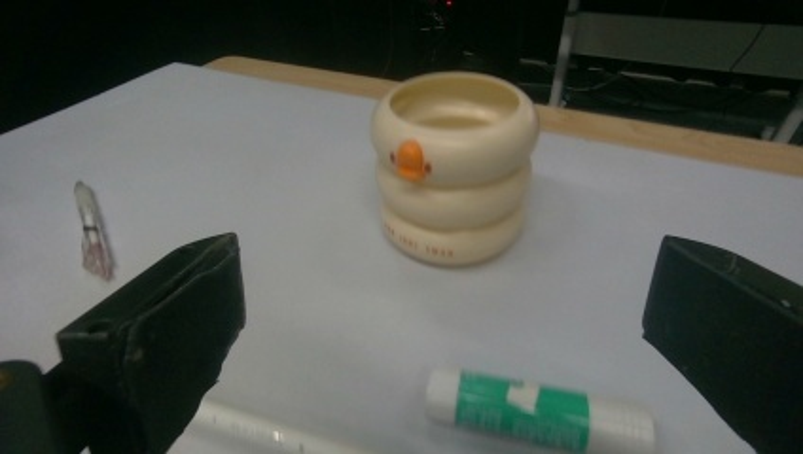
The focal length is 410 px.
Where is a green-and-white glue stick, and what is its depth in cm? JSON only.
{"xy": [538, 419], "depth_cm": 17.9}
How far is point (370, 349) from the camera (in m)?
0.236
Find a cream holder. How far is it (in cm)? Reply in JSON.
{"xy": [455, 165], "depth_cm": 22.1}
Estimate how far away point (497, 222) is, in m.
0.256
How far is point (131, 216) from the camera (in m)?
0.342
